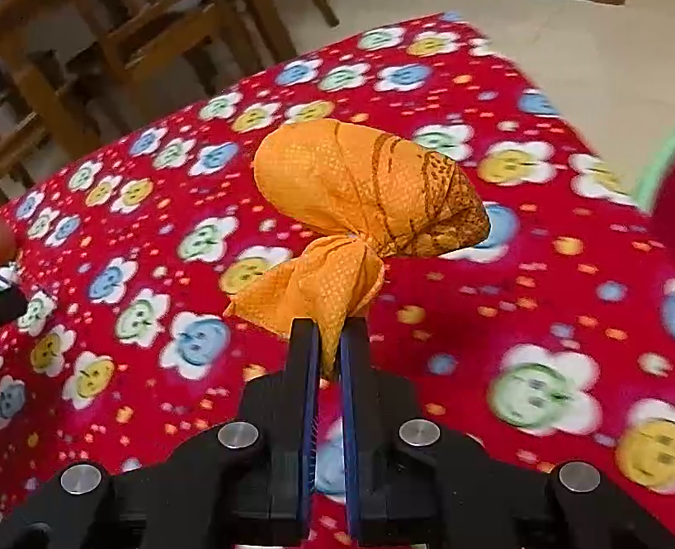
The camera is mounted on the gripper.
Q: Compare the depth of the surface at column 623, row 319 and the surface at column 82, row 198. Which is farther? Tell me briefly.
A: Farther: the surface at column 82, row 198
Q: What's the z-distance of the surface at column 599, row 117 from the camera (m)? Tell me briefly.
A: It's roughly 1.026 metres from the lens.
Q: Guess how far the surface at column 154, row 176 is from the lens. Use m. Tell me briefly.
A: Close to 0.373 metres.
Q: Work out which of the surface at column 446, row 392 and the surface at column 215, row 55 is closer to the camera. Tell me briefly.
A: Pretty sure it's the surface at column 446, row 392.
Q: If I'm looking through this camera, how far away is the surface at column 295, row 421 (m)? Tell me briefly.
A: I'd estimate 0.090 metres.
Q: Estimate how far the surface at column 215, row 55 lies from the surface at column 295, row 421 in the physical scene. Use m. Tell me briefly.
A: Estimated: 2.106 metres.
